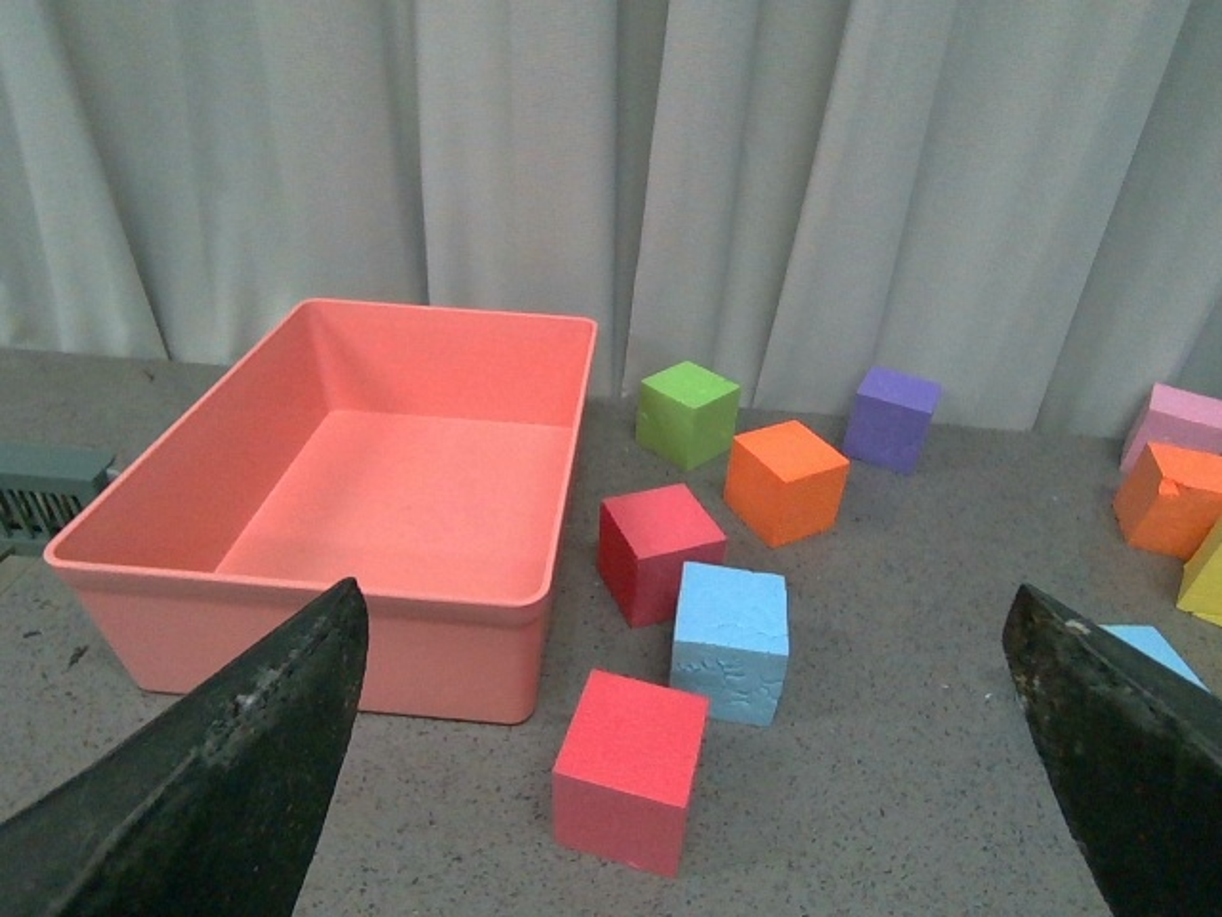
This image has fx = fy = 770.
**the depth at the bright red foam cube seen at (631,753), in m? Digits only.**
0.34

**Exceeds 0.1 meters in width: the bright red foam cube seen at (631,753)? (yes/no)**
no

